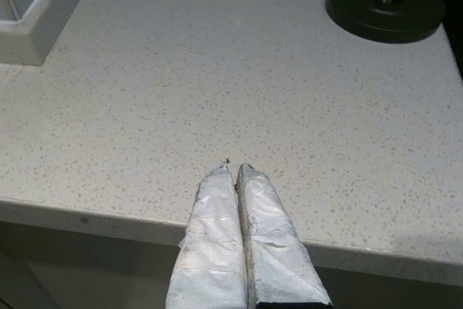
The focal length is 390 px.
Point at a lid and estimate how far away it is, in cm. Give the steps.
Location: (387, 9)
Edge pixels: (327, 9), (444, 9)
Size in pixels = 444 − 327 = 117 px
Actual size ≈ 14.2 cm
Distance = focal length × actual size / size in pixels = 390 × 14.2 / 117 = 47.3 cm
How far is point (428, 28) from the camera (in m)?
0.458
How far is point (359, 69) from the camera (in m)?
0.434
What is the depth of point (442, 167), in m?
0.357
